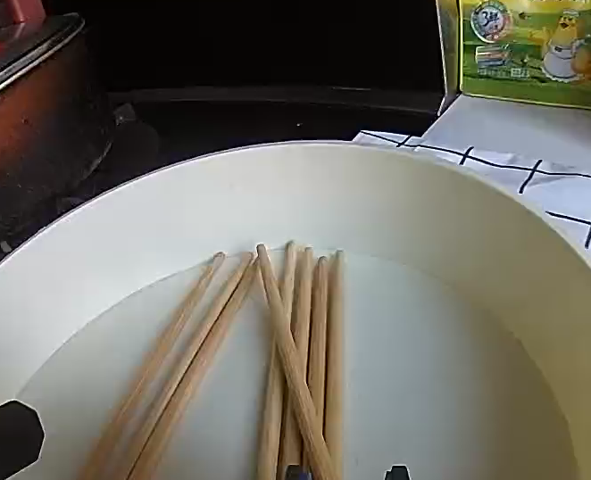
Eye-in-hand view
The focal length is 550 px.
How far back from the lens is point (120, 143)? approximately 14.9 inches
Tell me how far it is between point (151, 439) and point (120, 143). approximately 9.4 inches
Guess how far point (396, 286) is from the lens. approximately 9.6 inches
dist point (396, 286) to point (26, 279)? approximately 7.2 inches
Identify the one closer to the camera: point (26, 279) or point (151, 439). point (151, 439)
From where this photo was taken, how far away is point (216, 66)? approximately 21.9 inches
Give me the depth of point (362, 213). approximately 10.0 inches
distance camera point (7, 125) approximately 11.3 inches
